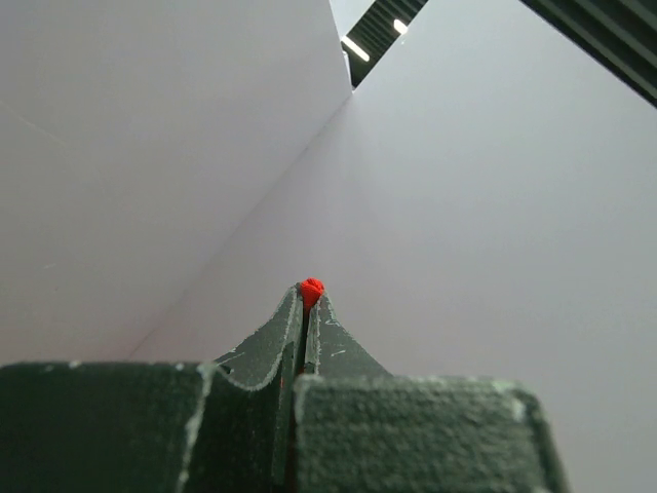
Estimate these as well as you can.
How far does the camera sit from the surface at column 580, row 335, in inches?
Its depth is about 26.3 inches.
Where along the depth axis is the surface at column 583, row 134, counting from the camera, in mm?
Depth: 693 millimeters.
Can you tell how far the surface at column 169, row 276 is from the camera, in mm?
Estimated at 740 millimeters.
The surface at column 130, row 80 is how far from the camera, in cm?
Maybe 37.2 centimeters.
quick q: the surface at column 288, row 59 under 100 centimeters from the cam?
yes
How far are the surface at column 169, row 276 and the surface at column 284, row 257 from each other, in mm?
Best guess: 223 millimeters.
